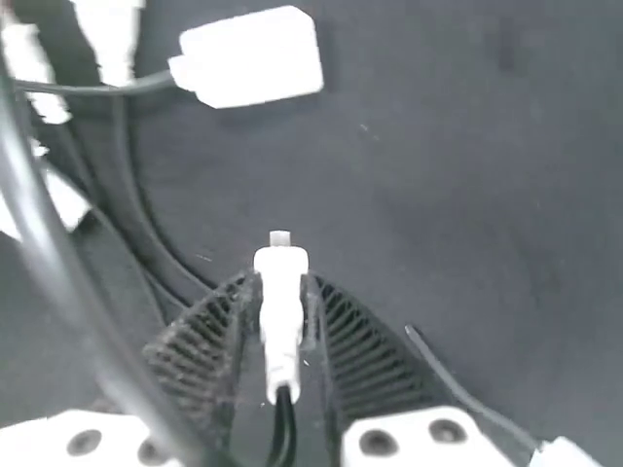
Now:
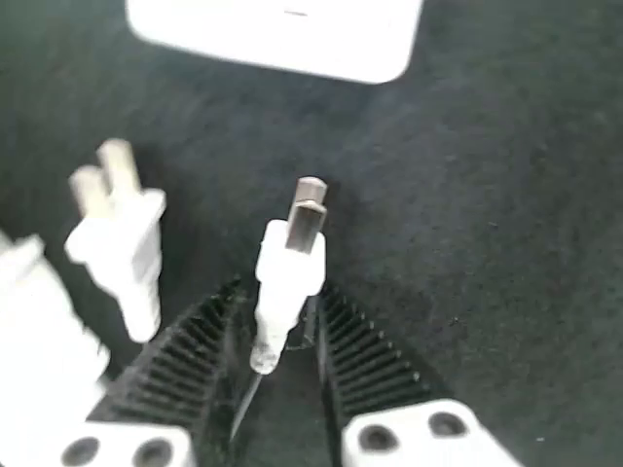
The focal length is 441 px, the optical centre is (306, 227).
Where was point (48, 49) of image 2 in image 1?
out of view
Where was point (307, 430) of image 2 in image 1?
[191, 174]
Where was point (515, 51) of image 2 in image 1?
out of view
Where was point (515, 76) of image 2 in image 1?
out of view
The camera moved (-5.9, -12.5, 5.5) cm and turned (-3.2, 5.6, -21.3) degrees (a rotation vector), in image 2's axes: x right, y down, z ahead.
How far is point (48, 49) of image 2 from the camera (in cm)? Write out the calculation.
Same point in image 1: out of view, so can't triangulate
Depth ~ 9.8 cm
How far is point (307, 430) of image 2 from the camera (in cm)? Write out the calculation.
Same point in image 1: (191, 174)
Lens distortion: small
With the camera's turn undone = (191, 174) rotated by (3.2, -5.6, 21.3) degrees = (176, 100)
Parallax in y = 100 - 430 = -330 px
Pixels from centre = 100 - 227 = -127 px
Depth = (focal length * move down - pixels from centre * move ahead) / parallax = (441 * (-12.5) - (-127) * 5.5) / (-330) = (-5512.5 - (-698.5)) / (-330) = -4814 / (-330) = 14.6 cm
